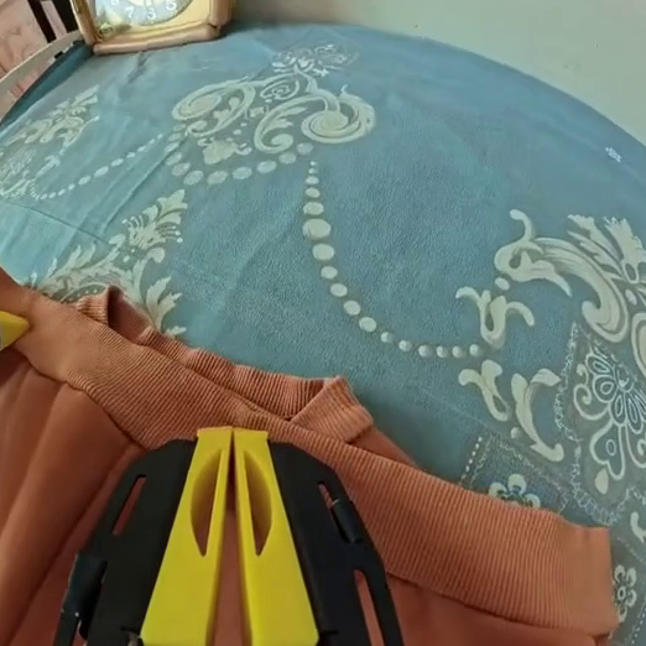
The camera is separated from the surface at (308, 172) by 35 centimetres.
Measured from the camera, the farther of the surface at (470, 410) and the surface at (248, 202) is the surface at (248, 202).
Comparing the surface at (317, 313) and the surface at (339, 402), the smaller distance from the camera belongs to the surface at (339, 402).
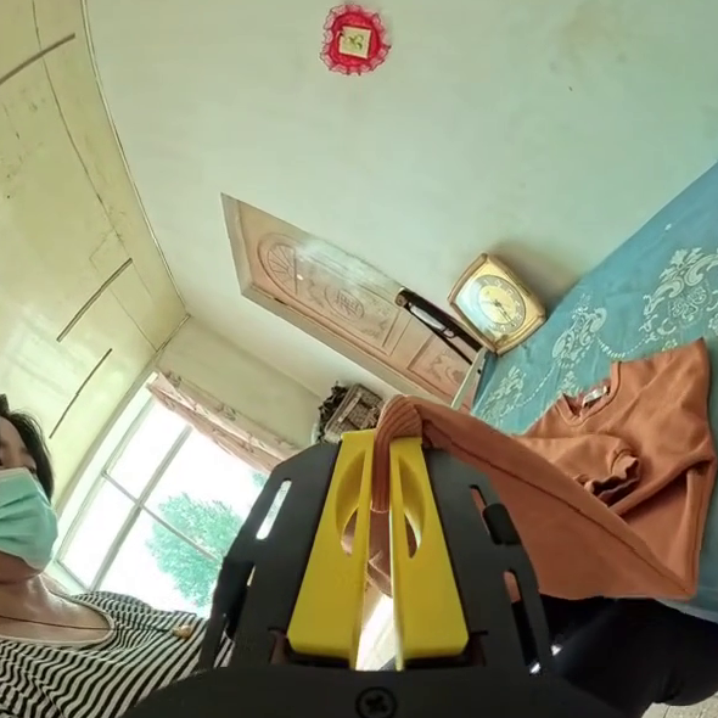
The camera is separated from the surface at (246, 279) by 311 centimetres.
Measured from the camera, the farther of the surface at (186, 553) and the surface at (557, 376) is the surface at (186, 553).
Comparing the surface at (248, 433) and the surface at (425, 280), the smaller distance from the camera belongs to the surface at (425, 280).
